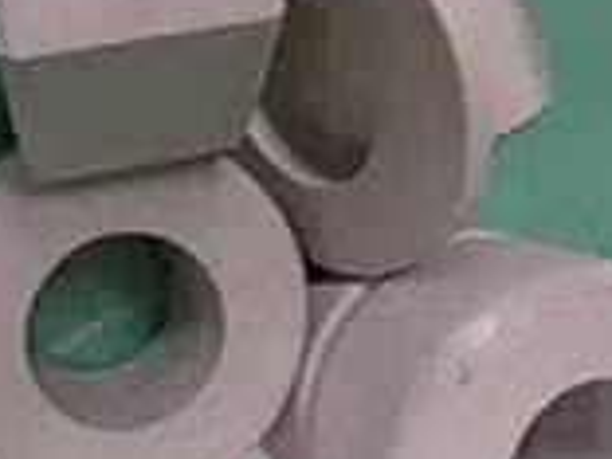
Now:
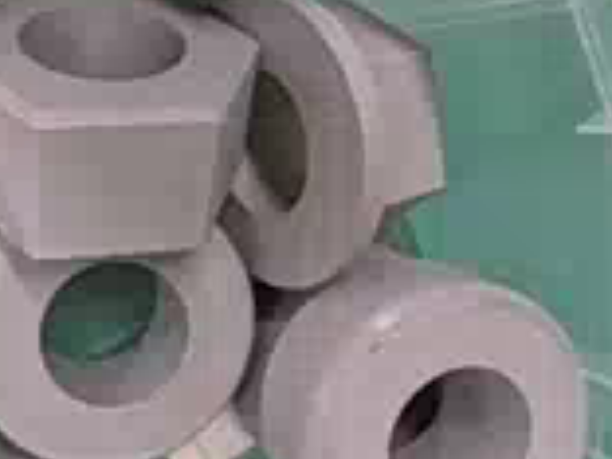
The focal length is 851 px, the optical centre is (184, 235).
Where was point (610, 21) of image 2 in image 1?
out of view
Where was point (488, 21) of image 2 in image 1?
out of view
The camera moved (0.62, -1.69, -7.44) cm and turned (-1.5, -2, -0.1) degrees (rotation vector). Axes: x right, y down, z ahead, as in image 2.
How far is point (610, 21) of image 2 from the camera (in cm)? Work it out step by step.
Same point in image 1: out of view, so can't triangulate
Estimated depth: about 20.8 cm
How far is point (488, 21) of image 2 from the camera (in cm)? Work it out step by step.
Same point in image 1: out of view, so can't triangulate
Estimated depth: about 23.8 cm
